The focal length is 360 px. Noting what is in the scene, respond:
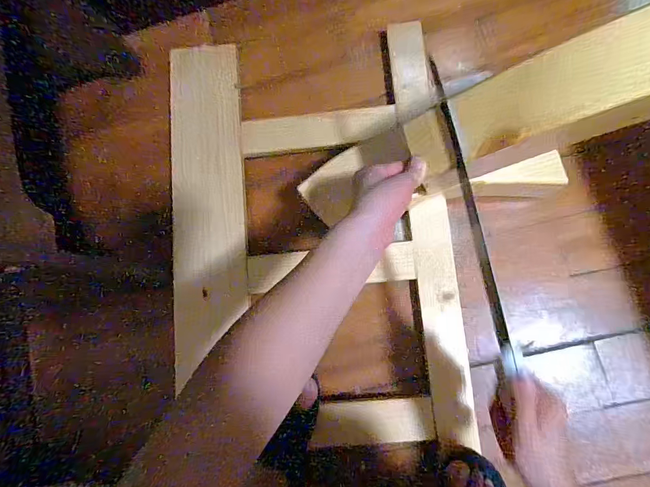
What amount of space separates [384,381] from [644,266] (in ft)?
1.322

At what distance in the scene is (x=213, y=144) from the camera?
580mm

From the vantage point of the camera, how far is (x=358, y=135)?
582 mm

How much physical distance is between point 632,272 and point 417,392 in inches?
13.95

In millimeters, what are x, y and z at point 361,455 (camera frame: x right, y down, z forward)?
(49, 291, 488)

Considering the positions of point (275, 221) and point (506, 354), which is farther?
point (275, 221)

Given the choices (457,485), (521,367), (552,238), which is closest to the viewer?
(521,367)

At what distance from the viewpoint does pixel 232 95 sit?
60.1cm

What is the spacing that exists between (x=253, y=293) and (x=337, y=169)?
8.58 inches

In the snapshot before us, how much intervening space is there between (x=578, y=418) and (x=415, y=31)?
635mm

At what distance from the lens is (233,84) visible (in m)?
0.604

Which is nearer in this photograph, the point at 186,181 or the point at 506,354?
the point at 506,354

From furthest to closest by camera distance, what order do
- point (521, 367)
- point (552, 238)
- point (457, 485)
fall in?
point (552, 238), point (457, 485), point (521, 367)

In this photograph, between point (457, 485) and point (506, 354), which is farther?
point (457, 485)

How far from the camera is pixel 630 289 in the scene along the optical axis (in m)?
0.512

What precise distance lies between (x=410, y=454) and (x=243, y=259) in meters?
0.367

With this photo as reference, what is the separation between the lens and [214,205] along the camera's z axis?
56.6 centimetres

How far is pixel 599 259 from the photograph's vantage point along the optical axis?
1.688 ft

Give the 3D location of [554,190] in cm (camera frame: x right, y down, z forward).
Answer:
(34.2, -7.9, 53.1)

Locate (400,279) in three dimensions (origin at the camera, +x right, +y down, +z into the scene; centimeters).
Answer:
(11.4, 5.4, 53.9)

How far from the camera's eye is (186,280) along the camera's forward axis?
0.543 metres

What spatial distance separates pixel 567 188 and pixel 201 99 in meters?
0.588

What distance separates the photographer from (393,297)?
55.0 cm
